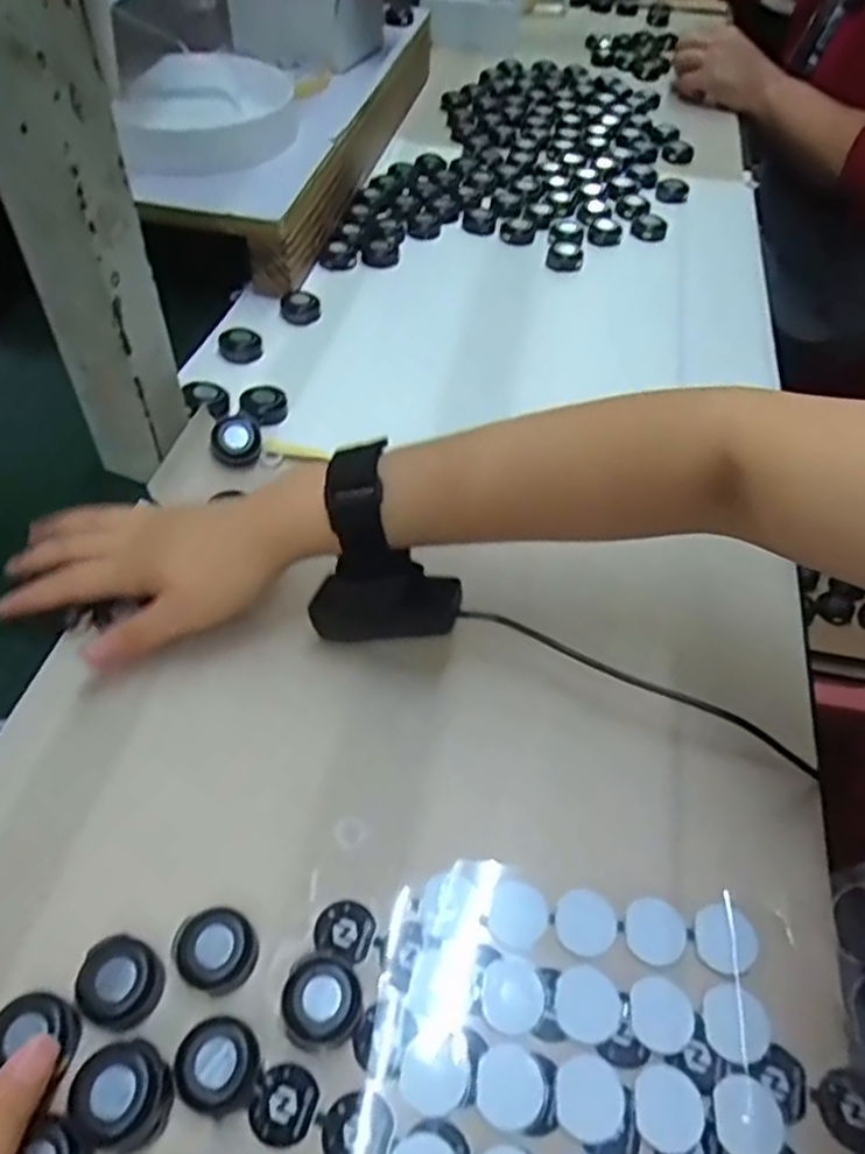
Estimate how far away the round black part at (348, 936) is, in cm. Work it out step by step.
Opposite edges: (318, 917), (376, 940)
Actual size: about 2.5 cm
Apparent size = sqrt((376 - 318)^2 + (940 - 917)^2) = 62 px
Focal length: about 750 px
Depth = focal length * actual size / apparent size = 750 * 2.5 / 62 = 30.2 cm
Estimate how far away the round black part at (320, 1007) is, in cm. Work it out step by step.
Opposite edges: (319, 954), (319, 1047)
Actual size: about 3.4 cm
Apparent size = 1047 - 954 = 93 px
Depth = focal length * actual size / apparent size = 750 * 3.4 / 93 = 27.4 cm
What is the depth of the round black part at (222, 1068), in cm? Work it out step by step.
Opposite edges: (216, 1016), (216, 1119)
Actual size: about 3.6 cm
Apparent size = 1119 - 1016 = 103 px
Depth = focal length * actual size / apparent size = 750 * 3.6 / 103 = 26.2 cm
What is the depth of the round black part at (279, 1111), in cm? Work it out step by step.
Opposite edges: (283, 1063), (283, 1149)
Actual size: about 3.0 cm
Apparent size = 1149 - 1063 = 86 px
Depth = focal length * actual size / apparent size = 750 * 3.0 / 86 = 26.2 cm
